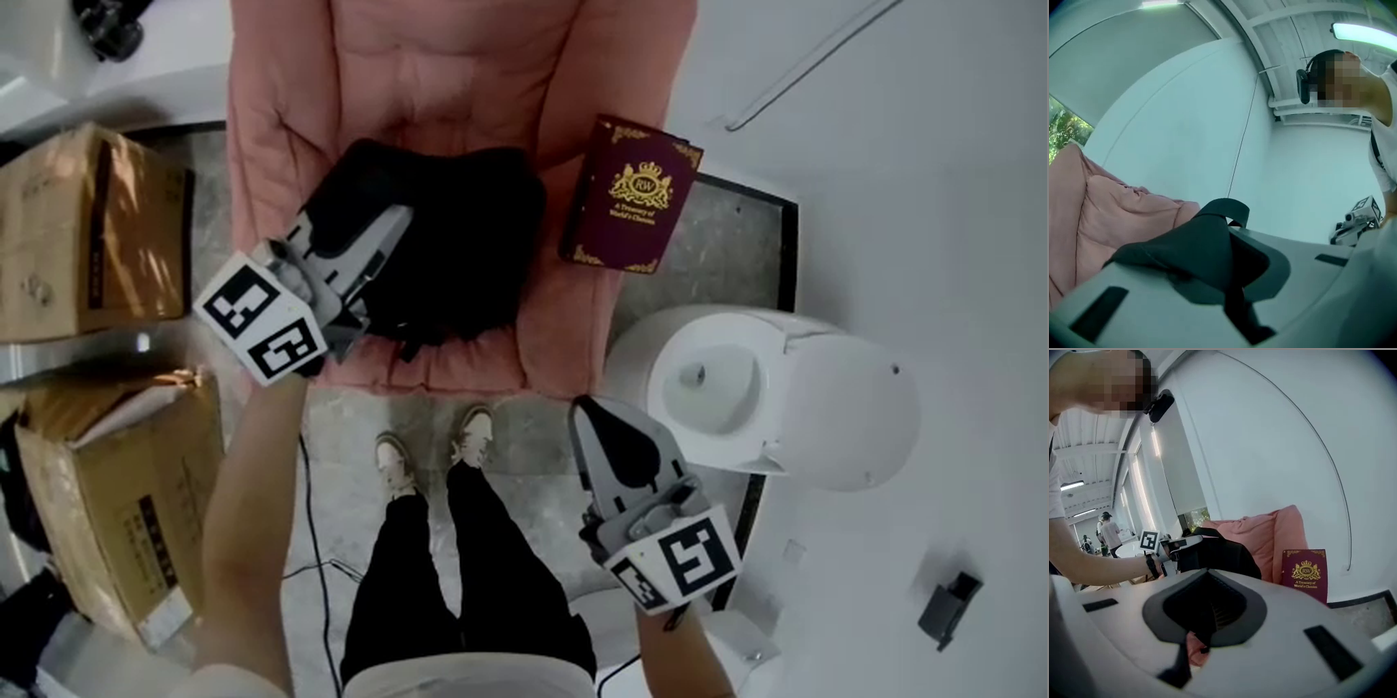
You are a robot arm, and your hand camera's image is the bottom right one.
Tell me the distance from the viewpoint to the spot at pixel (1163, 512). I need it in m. 1.215
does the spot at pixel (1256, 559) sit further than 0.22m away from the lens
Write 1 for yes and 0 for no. 1
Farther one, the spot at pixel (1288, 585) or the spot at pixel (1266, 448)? spot at pixel (1266, 448)
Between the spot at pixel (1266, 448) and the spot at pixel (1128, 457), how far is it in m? 2.638
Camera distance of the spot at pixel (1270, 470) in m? 0.516
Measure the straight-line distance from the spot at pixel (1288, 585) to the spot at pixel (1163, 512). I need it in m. 1.415
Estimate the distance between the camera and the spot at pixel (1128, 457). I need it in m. 1.417
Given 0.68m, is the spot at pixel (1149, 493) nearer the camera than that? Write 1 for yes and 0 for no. 0
